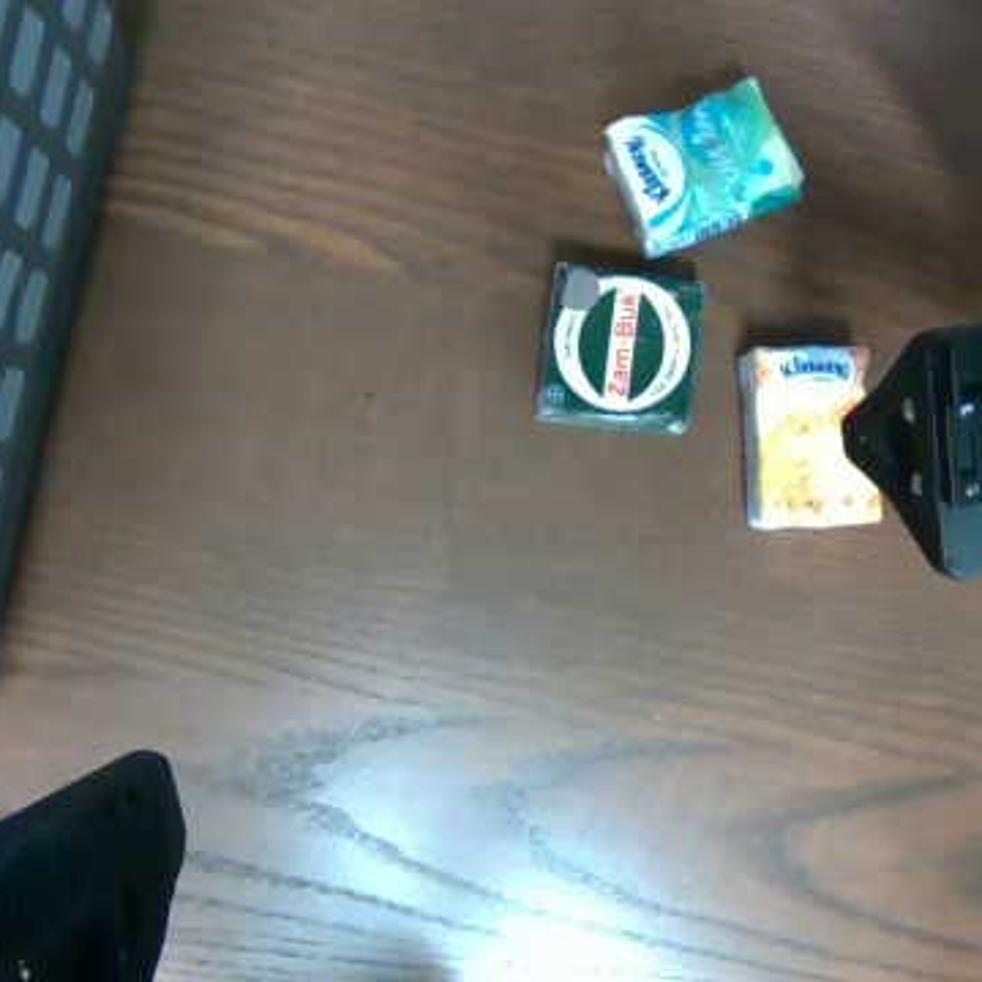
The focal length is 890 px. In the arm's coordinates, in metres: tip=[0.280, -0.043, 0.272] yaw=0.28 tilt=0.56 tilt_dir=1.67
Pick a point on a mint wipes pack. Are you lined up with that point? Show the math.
Mint wipes pack: at (699, 162)
Going straight down, the gripper lands at: (522, 635)
Error right in the picture ≈ 0.068 m
Error up in the picture ≈ 0.192 m
Picture right, in the arm's axes = (cos(yaw), sin(yaw)) = (cos(0.28), sin(0.28)) = (0.961, 0.276)
Picture up, in the arm's axes = (-sin(yaw), cos(yaw)) = (-0.276, 0.961)
Move = error right · picture right + error up · picture up = 0.068 · (0.961, 0.276) + 0.192 · (-0.276, 0.961) = (0.012, 0.203) m
Target = tip + move = (0.280, -0.043) + (0.012, 0.203) = (0.292, 0.160) m
Distance to move = √(0.012² + 0.203²) = 0.203 m
Lined up (within 0.02 m)? 0.203 ≥ 0.02, so no
